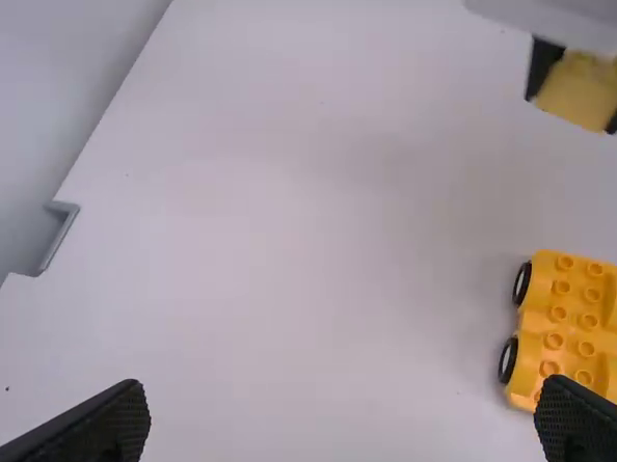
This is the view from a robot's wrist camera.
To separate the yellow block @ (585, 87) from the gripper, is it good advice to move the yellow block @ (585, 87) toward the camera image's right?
Yes.
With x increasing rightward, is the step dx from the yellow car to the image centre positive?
No.
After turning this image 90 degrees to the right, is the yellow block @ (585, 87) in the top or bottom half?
Bottom.
